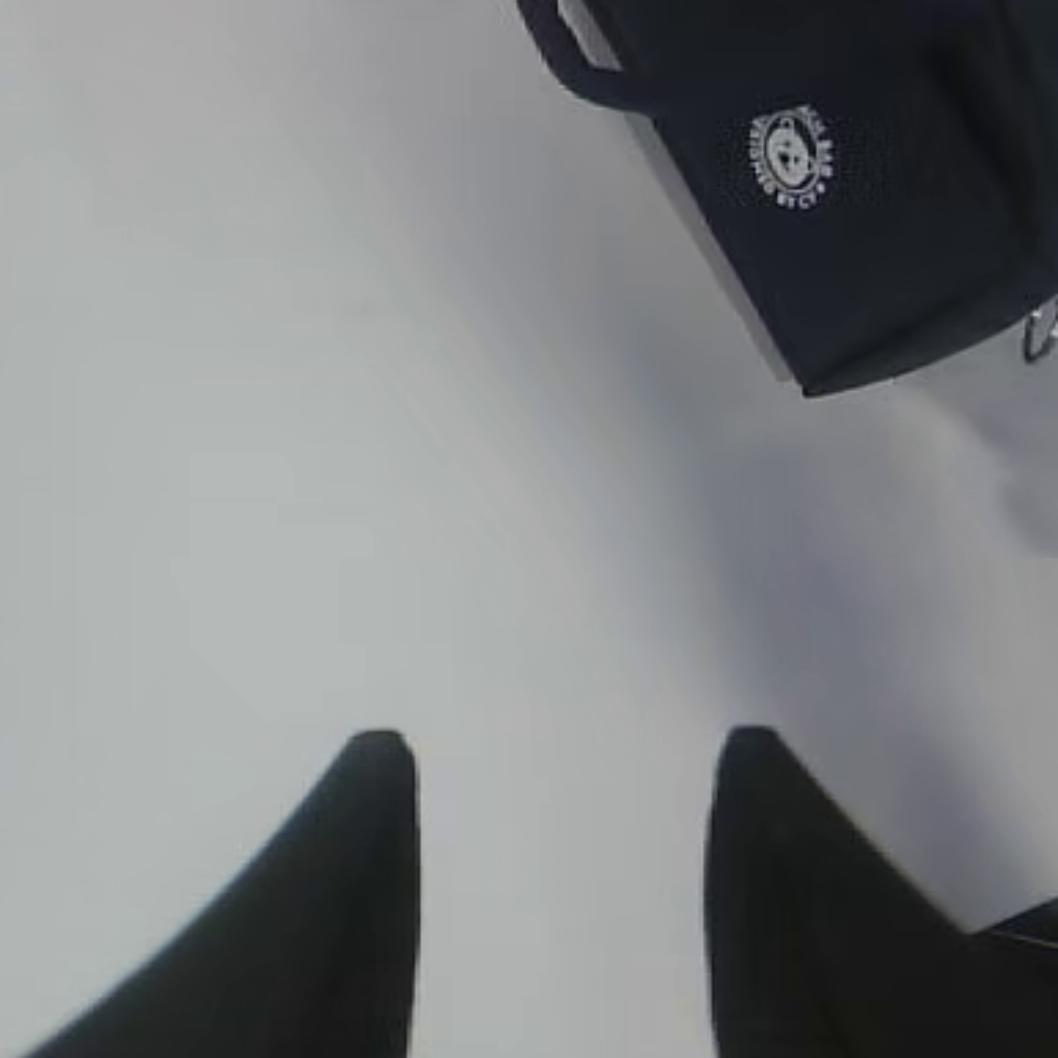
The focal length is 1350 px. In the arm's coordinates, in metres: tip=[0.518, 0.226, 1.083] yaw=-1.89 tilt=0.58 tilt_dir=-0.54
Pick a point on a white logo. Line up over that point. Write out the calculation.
White logo: at (795, 155)
Going straight down, the gripper lands at: (405, 773)
Offset right in the image ≈ 0.112 m
Offset up in the image ≈ 0.191 m
Image right, in the arm's axes = (cos(yaw), sin(yaw)) = (cos(-1.89), sin(-1.89)) = (-0.314, -0.949)
Image up, in the arm's axes = (-sin(yaw), cos(yaw)) = (0.949, -0.314)
Move = offset right × image right + offset up × image up = 0.112 × (-0.314, -0.949) + 0.191 × (0.949, -0.314) = (0.146, -0.166) m
Goal = tip + move = (0.518, 0.226) + (0.146, -0.166) = (0.664, 0.060) m
Length of the move = √(0.146² + (-0.166)²) = 0.221 m
Lined up before moving (within 0.02 m)? 0.221 ≥ 0.02, so no
